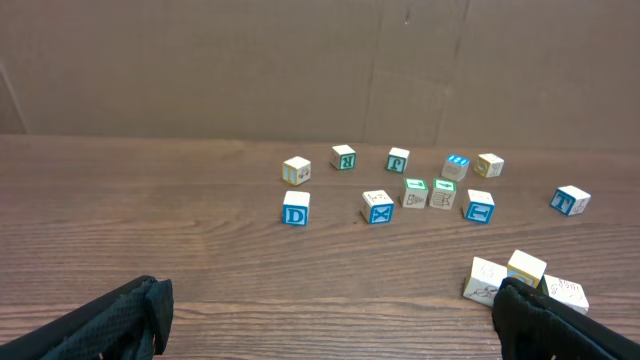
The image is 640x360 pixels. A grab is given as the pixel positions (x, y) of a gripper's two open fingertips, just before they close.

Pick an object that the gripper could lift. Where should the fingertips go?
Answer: [[276, 212], [317, 216]]

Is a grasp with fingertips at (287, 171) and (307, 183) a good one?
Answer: Yes

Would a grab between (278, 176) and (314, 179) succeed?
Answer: Yes

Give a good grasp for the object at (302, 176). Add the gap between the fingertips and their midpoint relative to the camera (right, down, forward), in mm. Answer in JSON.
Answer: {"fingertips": [[270, 181], [320, 172]], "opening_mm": 81, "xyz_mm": [-37, -7, 486]}

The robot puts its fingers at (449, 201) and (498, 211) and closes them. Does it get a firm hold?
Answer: No

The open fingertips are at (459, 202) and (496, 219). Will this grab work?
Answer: Yes

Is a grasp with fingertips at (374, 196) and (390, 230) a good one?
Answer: Yes

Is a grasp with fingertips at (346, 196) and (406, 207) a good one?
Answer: No

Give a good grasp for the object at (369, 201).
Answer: [[345, 207], [407, 215]]

